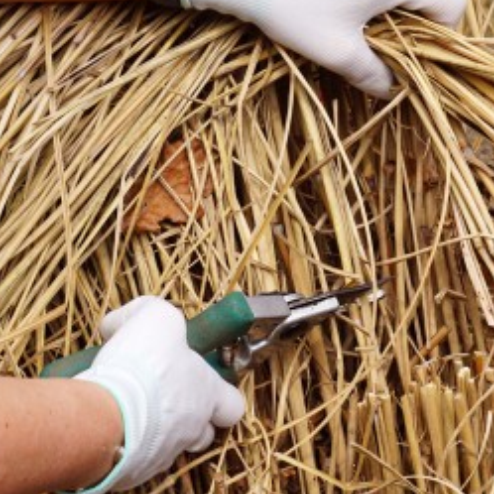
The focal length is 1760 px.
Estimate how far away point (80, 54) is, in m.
1.061
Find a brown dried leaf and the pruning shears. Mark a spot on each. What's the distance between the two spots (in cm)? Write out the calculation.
Brown dried leaf: at (173, 189), depth ≈ 105.8 cm
Pruning shears: at (245, 328), depth ≈ 97.5 cm
Offset in the image plane ≈ 8.9 cm
Depth offset = 105.8 - 97.5 = 8.3 cm
Distance = √(offset in the image plane² + depth offset²) = √(8.9² + 8.3²) = 12.2 cm
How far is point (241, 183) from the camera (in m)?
1.073
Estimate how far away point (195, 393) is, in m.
0.971
